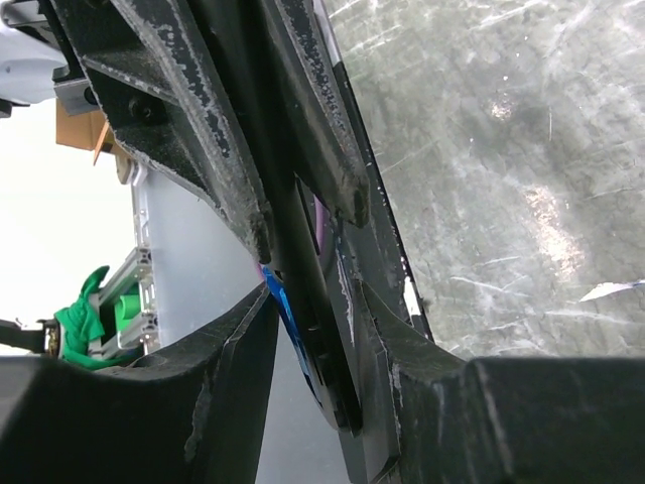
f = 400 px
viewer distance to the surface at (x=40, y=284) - 102.6 centimetres
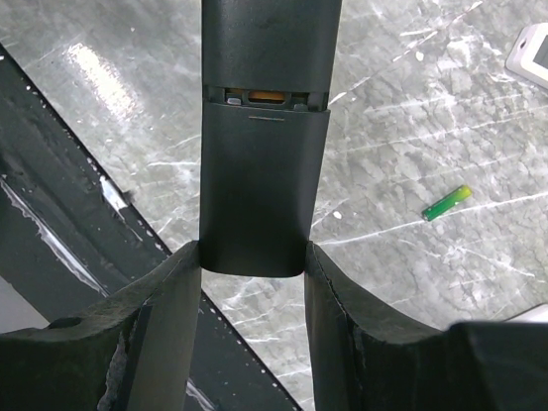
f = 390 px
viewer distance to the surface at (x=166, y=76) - 28.6 centimetres
